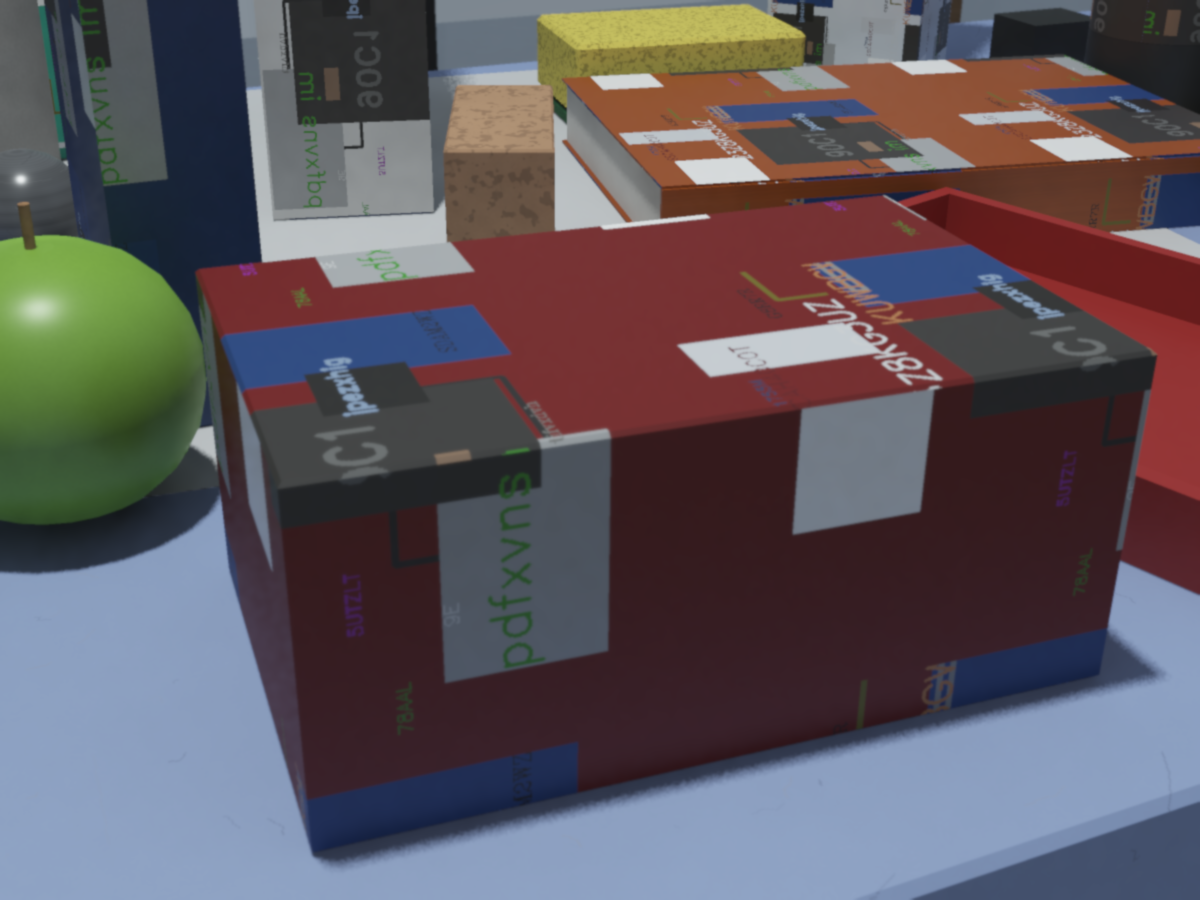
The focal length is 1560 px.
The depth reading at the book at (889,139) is 56.8 cm.
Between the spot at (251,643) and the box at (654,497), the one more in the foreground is the box at (654,497).
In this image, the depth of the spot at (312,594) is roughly 24.2 cm.
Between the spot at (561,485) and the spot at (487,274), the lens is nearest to the spot at (561,485).
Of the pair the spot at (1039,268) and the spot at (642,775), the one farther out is the spot at (1039,268).
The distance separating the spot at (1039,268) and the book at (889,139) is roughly 8.8 cm.
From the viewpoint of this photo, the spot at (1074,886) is 27.6 cm away.
